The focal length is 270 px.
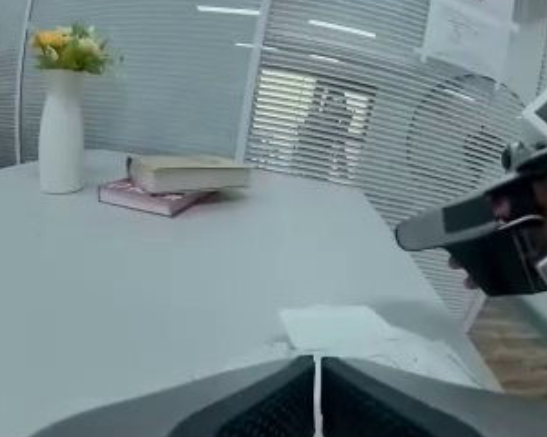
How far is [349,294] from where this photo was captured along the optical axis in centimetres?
31.7

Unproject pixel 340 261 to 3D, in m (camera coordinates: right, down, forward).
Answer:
(0.098, 0.064, 0.398)

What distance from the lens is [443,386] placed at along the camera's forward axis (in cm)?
6.5

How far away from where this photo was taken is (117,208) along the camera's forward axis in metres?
0.47

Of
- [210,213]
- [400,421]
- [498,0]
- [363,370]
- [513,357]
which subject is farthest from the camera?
[513,357]

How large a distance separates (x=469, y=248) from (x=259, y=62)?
2.881 feet

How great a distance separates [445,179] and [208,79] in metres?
0.91

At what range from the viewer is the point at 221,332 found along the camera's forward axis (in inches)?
9.38

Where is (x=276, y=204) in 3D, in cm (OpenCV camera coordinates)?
(0.6, -3.1, 61.6)

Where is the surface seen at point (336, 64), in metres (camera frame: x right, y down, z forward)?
(0.194, -0.509, 0.821)

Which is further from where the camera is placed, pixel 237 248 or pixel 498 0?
pixel 498 0

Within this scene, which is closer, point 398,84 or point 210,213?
point 210,213

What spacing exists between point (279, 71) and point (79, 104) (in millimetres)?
605

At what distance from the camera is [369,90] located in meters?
0.83

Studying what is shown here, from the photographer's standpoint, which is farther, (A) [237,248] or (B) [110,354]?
(A) [237,248]

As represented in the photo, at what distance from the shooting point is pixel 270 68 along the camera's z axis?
0.85 metres

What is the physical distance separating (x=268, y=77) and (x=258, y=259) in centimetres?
71.7

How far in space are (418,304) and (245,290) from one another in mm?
213

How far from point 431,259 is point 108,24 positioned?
1568mm

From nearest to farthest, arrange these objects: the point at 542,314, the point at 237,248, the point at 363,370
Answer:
the point at 363,370 → the point at 237,248 → the point at 542,314

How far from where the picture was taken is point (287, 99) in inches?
34.62

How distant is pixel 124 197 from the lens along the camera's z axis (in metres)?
0.48

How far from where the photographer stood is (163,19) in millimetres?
842
